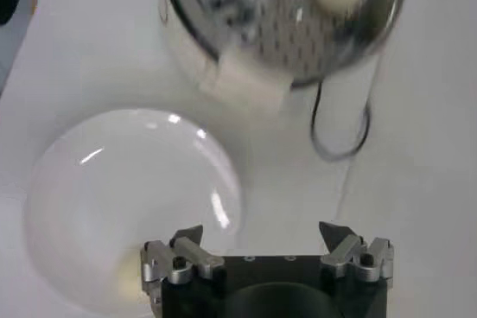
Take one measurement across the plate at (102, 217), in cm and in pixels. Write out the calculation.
Physical size ≈ 31.4 cm
Edges: (41, 274), (214, 137)
Apparent size = √((214 - 41)² + (274 - 137)²) = 221 px
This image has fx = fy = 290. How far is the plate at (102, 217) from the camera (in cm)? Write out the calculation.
Distance = focal length × physical size / apparent size = 290 × 31.4 / 221 = 41.2 cm
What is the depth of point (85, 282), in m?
0.418
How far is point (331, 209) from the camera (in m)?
0.573
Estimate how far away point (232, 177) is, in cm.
48.0
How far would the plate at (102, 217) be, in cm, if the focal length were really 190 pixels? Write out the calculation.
Distance = focal length × physical size / apparent size = 190 × 31.4 / 221 = 27.0 cm
